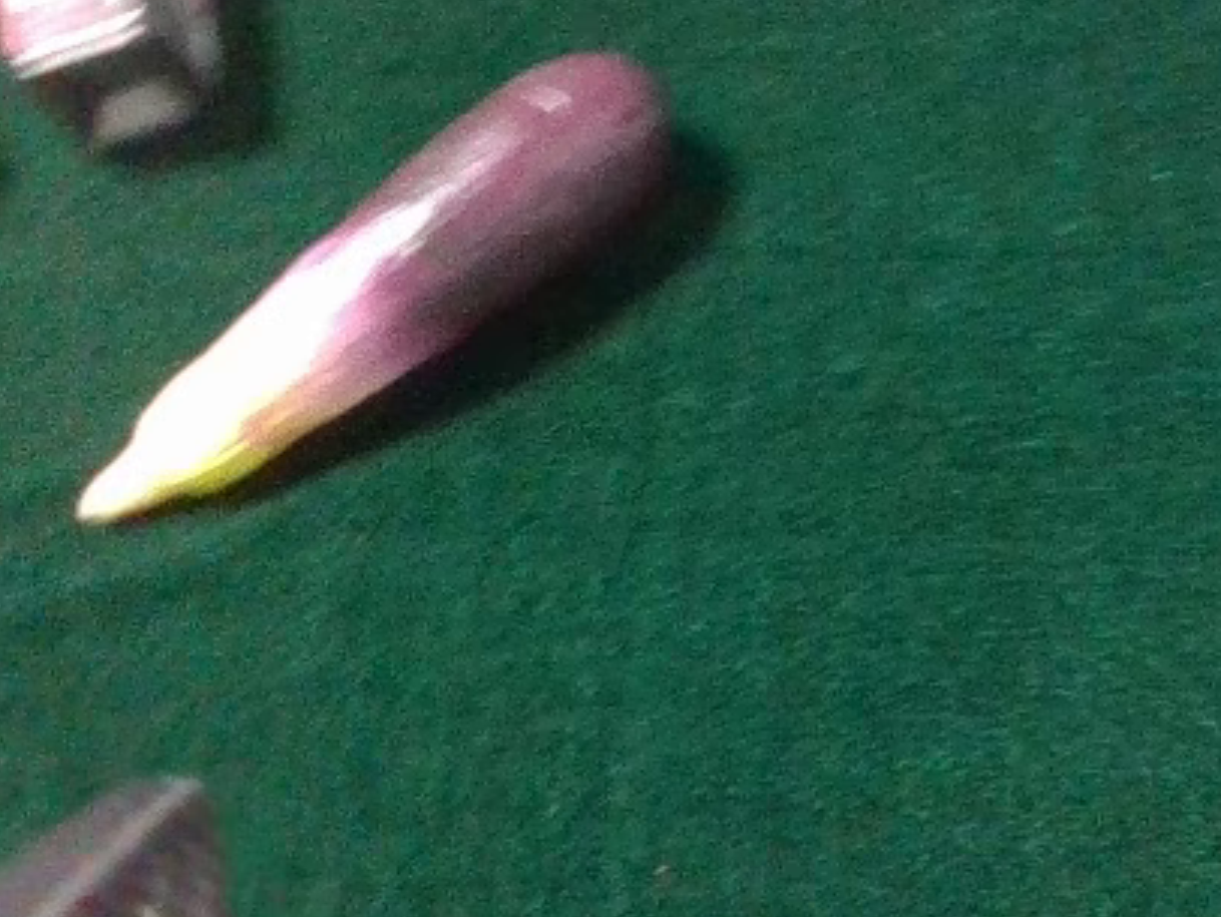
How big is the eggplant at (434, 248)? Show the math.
True size ≈ 18.0 cm
Edges: (78, 516), (653, 85)
Apparent size = sqrt((653 - 78)^2 + (516 - 85)^2) = 719 px
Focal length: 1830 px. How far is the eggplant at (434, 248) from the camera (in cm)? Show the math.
Distance = focal length * true size / apparent size = 1830 * 18.0 / 719 = 45.8 cm
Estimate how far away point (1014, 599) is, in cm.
44.3
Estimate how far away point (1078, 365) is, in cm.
47.1
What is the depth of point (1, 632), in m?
0.451
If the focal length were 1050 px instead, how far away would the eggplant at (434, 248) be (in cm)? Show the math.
Distance = focal length * true size / apparent size = 1050 * 18.0 / 719 = 26.3 cm
